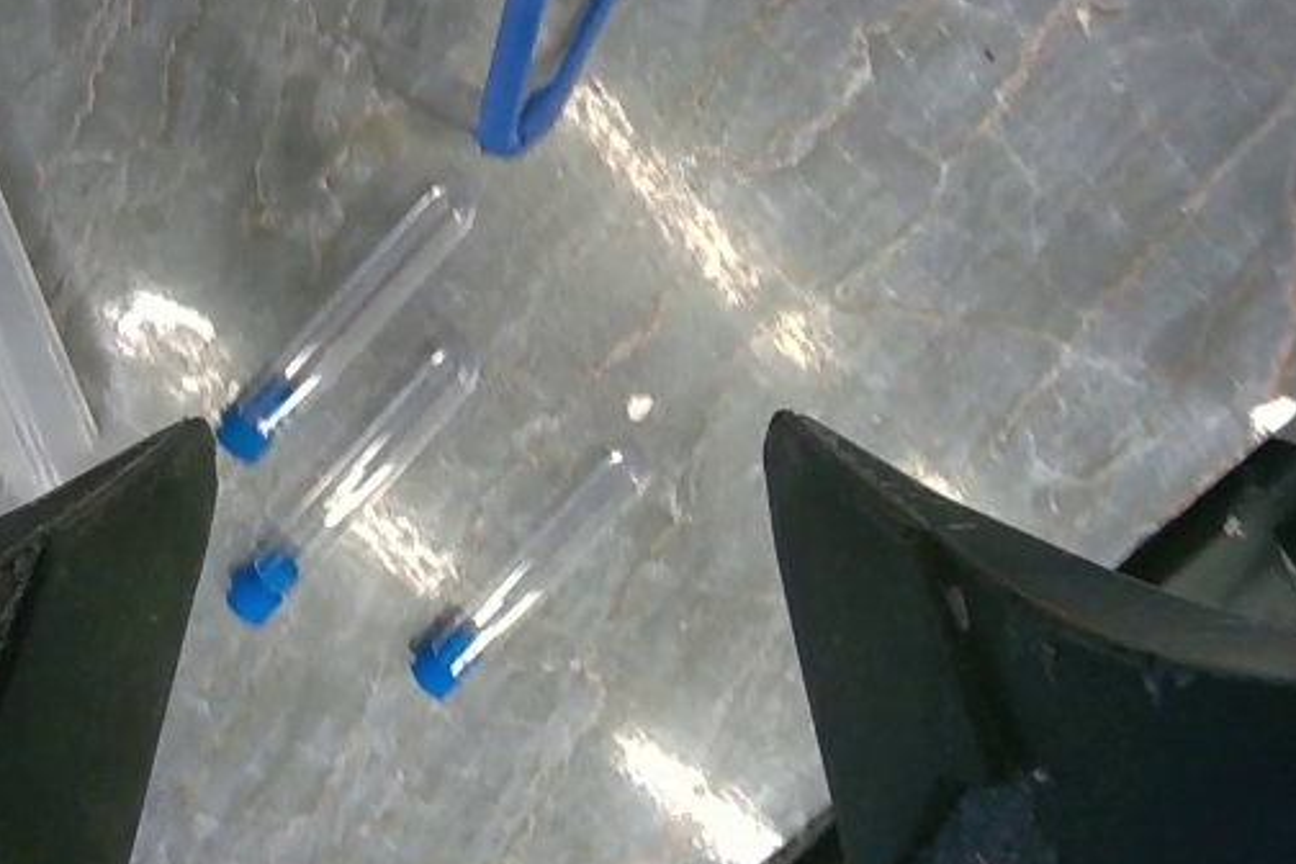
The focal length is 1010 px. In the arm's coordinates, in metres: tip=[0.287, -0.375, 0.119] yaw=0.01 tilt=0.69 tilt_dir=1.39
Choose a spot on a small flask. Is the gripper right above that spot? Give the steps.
Small flask: at (363, 304)
Going straight down, the gripper lands at: (426, 303)
Error right in the image ≈ -0.015 m
Error up in the image ≈ 0.000 m
Image right, in the arm's axes = (cos(yaw), sin(yaw)) = (cos(0.01), sin(0.01)) = (1.000, 0.010)
Image up, in the arm's axes = (-sin(yaw), cos(yaw)) = (-0.010, 1.000)
Move = error right × image right + error up × image up = -0.015 × (1.000, 0.010) + 0.000 × (-0.010, 1.000) = (-0.015, 0.000) m
Goal = tip + move = (0.287, -0.375) + (-0.015, 0.000) = (0.272, -0.375) m
Length of the move = √((-0.015)² + 0.000²) = 0.015 m
Lined up (within 0.02 m)? 0.015 < 0.02, so yes
